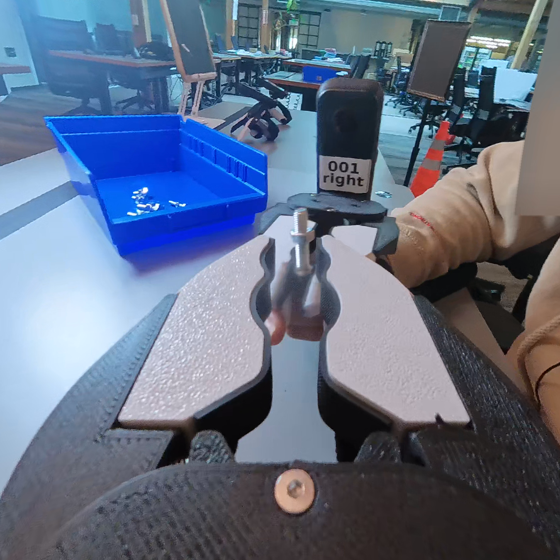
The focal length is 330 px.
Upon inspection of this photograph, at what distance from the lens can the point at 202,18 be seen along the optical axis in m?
1.157

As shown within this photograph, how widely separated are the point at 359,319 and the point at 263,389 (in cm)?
3.0

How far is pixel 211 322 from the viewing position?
0.285 ft

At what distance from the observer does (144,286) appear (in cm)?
36.1

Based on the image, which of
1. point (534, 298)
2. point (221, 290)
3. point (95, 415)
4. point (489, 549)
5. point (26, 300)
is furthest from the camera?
point (26, 300)

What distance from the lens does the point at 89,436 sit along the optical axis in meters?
0.064

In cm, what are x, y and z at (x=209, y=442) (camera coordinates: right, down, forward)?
(-1.2, 2.9, 6.1)

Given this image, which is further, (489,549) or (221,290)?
(221,290)

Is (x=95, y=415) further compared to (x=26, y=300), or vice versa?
(x=26, y=300)

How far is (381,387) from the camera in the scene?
0.230 ft

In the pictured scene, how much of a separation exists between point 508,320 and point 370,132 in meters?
0.403

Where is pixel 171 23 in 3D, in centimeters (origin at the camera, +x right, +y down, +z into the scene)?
(-30.7, -73.6, 93.8)

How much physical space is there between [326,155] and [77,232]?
354 mm

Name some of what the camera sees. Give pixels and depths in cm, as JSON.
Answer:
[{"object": "nut", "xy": [297, 234], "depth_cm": 14.9}, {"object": "blue bin", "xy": [226, 161], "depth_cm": 51.6}]

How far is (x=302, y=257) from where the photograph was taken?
153 mm

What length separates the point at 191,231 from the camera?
0.435 metres

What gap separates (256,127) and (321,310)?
104.4cm

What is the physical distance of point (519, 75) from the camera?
12.102 feet
